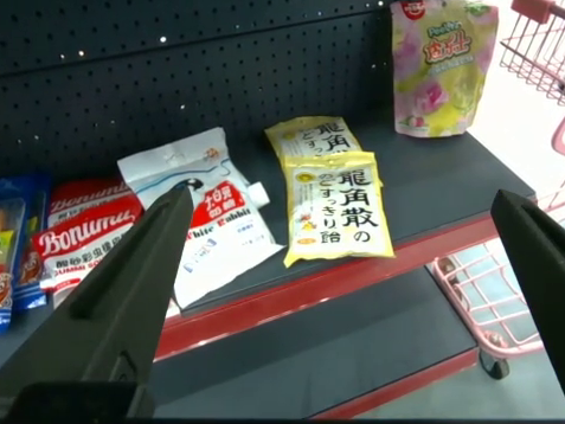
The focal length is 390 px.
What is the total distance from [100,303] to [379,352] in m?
0.767

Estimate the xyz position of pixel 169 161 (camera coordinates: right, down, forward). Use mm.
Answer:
(-147, -66, 525)

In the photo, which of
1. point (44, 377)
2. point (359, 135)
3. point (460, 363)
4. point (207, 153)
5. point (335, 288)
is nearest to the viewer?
point (44, 377)

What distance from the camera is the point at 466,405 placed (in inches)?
31.58

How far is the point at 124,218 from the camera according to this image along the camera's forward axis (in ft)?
1.535

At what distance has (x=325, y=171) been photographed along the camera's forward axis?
0.550 metres

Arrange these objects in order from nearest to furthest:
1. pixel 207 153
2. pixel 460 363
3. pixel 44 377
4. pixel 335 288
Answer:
pixel 44 377
pixel 335 288
pixel 207 153
pixel 460 363

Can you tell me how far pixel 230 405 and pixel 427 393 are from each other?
428mm

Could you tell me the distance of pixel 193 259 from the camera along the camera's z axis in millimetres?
452

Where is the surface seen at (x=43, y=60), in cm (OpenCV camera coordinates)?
(-28.1, -17.8, 48.4)

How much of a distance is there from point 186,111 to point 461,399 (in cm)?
80.5

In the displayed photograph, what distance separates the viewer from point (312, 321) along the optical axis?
0.816 meters

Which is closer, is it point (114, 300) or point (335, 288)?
point (114, 300)

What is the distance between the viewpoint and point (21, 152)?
21.60 inches

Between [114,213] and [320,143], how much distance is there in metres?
0.301

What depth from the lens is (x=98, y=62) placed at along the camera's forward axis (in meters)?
0.504

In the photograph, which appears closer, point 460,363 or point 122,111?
point 122,111

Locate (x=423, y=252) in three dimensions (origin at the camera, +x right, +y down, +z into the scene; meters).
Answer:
(0.184, 0.054, 0.491)

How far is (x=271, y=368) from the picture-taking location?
29.91 inches

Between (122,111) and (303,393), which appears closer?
(122,111)

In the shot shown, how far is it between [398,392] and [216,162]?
579mm

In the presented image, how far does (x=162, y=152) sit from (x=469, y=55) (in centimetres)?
46.9

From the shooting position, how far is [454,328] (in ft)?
2.569
